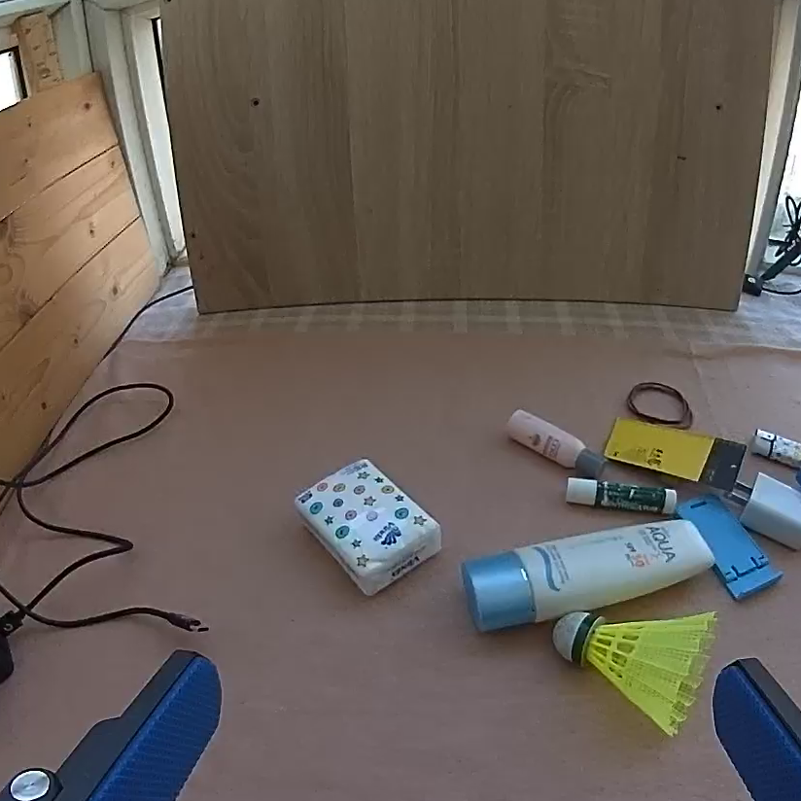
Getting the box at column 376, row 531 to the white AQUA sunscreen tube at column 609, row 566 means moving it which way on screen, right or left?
Right
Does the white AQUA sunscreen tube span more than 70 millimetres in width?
No
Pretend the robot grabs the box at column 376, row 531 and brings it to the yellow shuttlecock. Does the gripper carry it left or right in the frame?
Right
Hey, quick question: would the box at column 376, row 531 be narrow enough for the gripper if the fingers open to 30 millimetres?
No
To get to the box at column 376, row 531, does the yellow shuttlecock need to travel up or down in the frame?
Up
